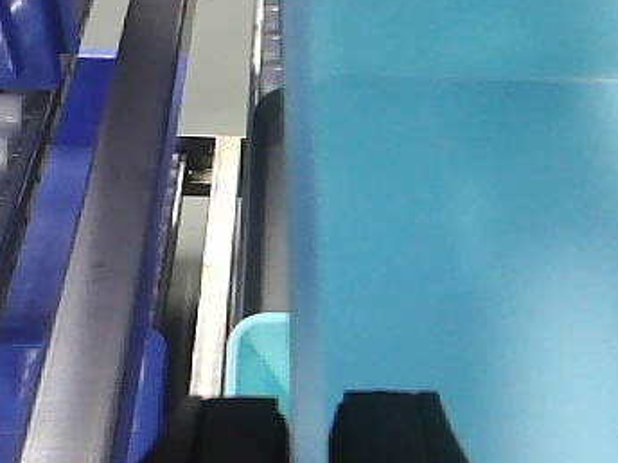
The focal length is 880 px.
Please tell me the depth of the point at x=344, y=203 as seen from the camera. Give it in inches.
10
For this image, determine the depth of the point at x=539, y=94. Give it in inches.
10
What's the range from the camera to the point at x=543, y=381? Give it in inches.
9
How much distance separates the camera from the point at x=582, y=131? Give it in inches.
10
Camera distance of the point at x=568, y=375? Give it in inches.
9
